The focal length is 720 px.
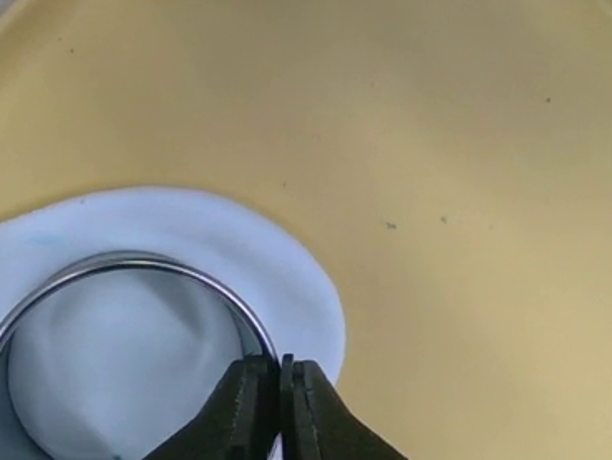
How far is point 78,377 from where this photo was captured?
0.167m

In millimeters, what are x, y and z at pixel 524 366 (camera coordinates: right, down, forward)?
(60, 37, 199)

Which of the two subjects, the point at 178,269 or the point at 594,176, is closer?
the point at 178,269

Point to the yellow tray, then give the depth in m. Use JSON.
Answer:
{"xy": [496, 153], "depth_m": 0.192}

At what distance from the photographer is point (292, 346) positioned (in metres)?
0.179

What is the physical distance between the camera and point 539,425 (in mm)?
202

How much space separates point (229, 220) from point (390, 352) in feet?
0.181

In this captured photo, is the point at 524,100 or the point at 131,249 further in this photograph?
the point at 524,100

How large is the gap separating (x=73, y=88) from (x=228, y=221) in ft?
0.154

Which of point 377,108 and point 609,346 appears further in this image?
point 609,346

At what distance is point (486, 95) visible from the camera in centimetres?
18.9

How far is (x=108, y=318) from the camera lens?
16.7cm

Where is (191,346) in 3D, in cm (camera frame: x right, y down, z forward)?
(-2.8, 2.8, 17.2)

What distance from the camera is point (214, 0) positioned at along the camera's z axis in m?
0.170

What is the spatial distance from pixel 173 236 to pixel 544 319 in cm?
10.4

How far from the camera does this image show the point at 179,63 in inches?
6.67

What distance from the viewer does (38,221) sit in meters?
0.164

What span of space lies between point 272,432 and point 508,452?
12.5 centimetres

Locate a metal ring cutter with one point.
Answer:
(115,261)
